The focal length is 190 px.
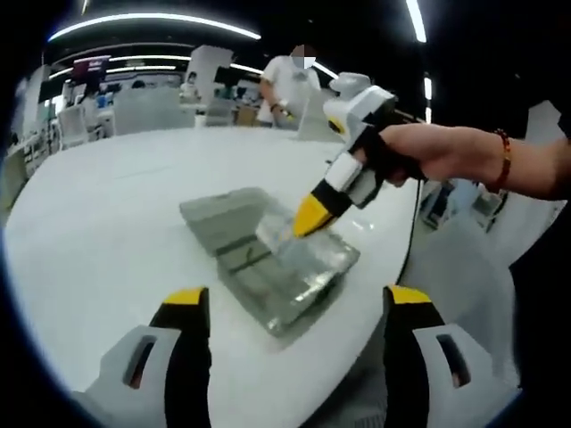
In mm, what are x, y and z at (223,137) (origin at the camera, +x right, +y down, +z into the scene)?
(-342, -340, 839)

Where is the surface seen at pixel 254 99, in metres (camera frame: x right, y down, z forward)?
(-1.003, -2.788, 4.264)

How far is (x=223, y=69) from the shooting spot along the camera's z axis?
2851 millimetres

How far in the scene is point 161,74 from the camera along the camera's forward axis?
10.214 feet

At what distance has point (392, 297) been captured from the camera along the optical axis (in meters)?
0.095

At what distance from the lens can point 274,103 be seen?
137.2cm

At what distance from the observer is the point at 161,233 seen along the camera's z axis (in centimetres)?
24.8

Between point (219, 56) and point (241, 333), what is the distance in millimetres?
5665

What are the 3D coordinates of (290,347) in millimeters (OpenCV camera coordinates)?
(-3, 150, 163)

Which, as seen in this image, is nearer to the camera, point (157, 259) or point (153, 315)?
point (153, 315)

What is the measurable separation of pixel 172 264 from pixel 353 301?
0.838 ft

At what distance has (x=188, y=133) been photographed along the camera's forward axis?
806 mm

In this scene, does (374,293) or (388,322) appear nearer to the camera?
(388,322)

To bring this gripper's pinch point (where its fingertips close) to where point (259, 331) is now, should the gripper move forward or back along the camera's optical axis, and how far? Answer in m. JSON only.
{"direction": "forward", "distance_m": 0.047}

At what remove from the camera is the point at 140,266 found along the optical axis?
0.184m

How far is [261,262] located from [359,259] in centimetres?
17.5

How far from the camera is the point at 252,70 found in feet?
13.208

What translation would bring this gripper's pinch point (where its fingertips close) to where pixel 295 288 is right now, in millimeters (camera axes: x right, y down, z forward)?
(5, 57, 112)

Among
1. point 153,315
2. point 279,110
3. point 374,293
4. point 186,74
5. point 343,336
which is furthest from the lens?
point 186,74

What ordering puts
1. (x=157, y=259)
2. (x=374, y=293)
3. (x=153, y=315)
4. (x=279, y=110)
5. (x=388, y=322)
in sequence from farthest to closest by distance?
(x=279, y=110)
(x=374, y=293)
(x=157, y=259)
(x=153, y=315)
(x=388, y=322)

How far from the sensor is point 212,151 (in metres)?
0.625

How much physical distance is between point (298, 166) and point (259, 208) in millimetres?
381

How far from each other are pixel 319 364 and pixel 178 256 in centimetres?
22.7

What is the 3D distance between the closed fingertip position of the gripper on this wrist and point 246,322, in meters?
0.106

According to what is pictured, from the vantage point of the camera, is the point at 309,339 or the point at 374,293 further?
the point at 374,293

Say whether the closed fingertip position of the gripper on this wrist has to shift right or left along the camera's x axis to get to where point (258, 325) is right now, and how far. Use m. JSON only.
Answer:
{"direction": "left", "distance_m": 0.036}

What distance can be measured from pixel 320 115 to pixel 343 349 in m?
1.328
